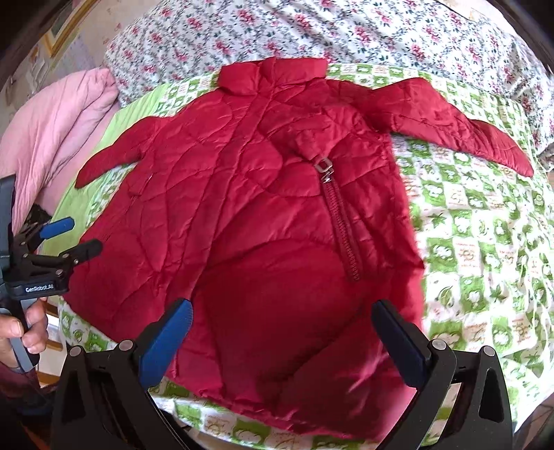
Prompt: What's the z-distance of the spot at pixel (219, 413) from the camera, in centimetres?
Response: 15.5 centimetres

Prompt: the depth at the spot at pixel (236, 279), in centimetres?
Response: 19.0 centimetres

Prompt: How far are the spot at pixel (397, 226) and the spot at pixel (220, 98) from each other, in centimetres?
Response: 48.1 centimetres

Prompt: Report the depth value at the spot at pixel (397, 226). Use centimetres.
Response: 18.3 centimetres

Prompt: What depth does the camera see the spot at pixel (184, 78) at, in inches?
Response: 19.8 inches

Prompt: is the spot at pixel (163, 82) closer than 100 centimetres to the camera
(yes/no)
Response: yes

